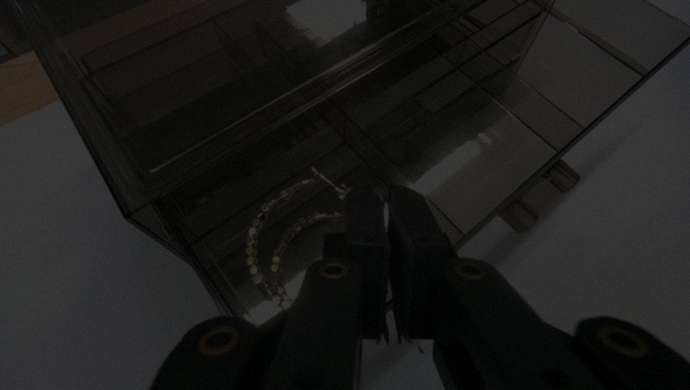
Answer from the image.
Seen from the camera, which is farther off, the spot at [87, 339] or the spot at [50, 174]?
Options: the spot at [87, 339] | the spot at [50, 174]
the spot at [50, 174]

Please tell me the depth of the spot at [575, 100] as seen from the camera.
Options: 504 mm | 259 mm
259 mm

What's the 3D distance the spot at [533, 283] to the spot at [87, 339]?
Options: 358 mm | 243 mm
243 mm

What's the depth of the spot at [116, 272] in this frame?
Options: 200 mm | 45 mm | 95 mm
200 mm

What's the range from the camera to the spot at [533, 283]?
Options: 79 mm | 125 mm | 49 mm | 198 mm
198 mm

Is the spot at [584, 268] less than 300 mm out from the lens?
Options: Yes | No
Yes

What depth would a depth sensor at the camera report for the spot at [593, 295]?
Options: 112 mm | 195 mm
195 mm

